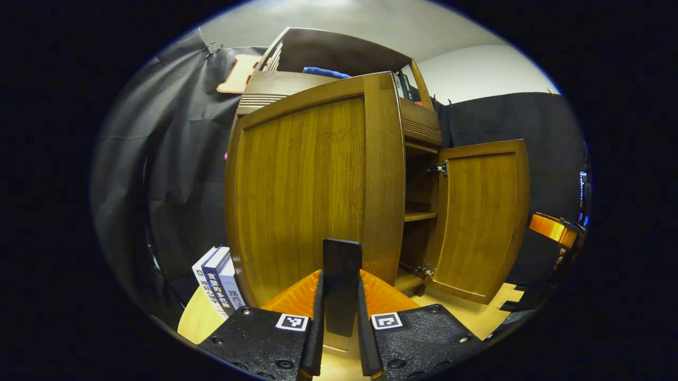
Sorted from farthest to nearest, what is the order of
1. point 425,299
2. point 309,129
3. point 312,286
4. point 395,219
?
point 425,299 > point 309,129 > point 395,219 > point 312,286

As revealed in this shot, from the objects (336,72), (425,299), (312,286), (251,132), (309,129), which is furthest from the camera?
(425,299)

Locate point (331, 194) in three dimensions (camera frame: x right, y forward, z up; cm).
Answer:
(-0.6, 15.3, -0.2)

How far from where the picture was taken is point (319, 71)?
0.316 metres

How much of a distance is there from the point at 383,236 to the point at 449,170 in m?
0.417

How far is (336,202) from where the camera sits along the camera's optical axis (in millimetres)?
151

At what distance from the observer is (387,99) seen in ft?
0.426

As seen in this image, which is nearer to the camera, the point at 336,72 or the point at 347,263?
the point at 347,263

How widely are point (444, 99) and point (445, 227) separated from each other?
4.303 ft

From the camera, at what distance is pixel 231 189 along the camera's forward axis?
23.7 centimetres

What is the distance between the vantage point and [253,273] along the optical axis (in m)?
0.223

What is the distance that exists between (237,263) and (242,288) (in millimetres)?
76

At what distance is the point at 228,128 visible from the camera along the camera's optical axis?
1.758 ft

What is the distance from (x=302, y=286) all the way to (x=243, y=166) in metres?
0.207

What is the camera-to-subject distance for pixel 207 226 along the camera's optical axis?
52.9 cm

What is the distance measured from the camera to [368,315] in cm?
6.7

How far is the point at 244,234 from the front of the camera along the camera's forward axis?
0.741 feet

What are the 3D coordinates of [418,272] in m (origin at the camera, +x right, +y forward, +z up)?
(0.302, 0.525, -0.339)

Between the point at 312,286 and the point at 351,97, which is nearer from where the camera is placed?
the point at 312,286

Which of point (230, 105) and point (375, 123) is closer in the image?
point (375, 123)

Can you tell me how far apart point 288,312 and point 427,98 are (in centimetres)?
68.7

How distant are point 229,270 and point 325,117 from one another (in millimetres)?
374

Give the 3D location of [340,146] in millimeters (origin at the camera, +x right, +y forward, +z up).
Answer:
(2, 152, 49)
